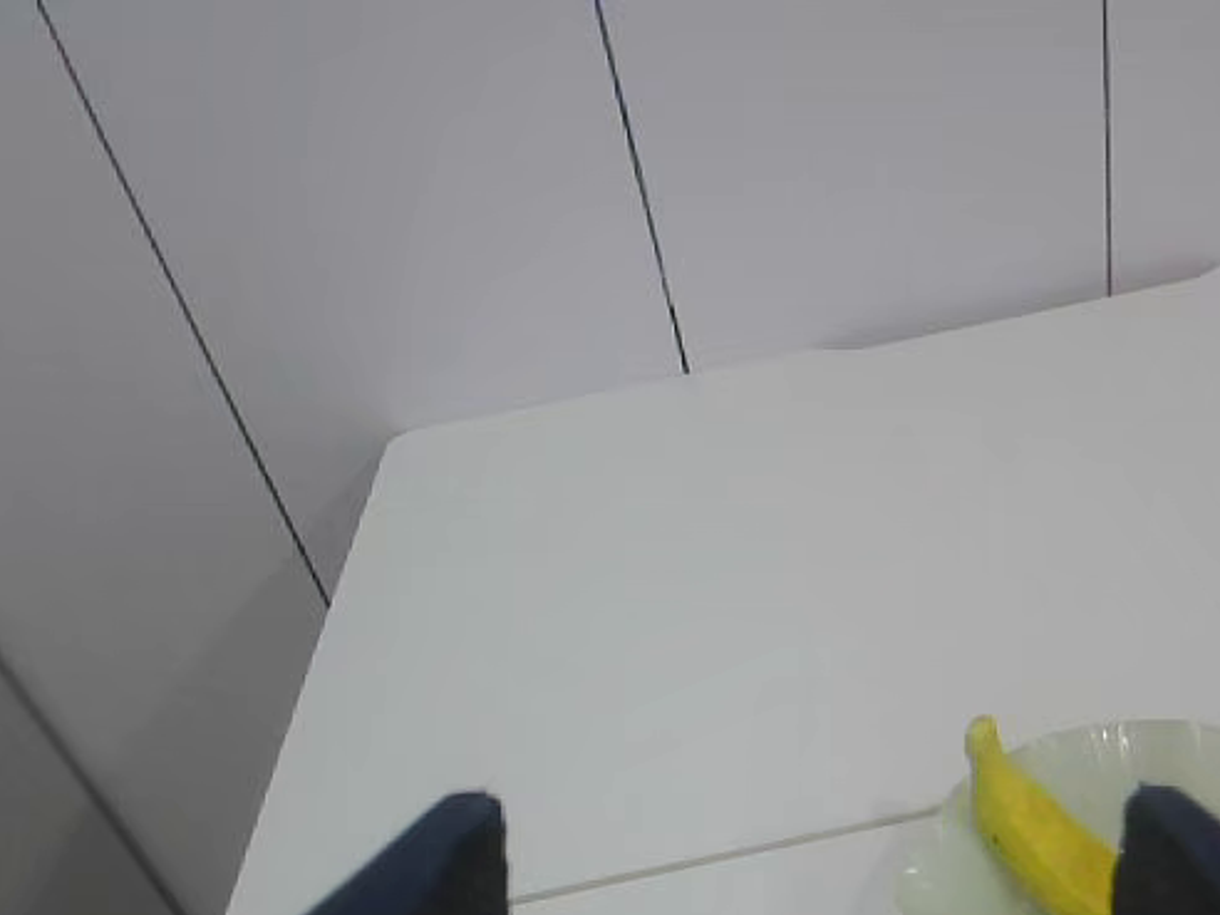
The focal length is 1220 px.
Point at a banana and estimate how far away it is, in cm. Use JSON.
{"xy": [1050, 854], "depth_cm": 54.8}
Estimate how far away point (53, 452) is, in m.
1.124
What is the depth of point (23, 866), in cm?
124.7
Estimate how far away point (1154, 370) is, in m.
0.996
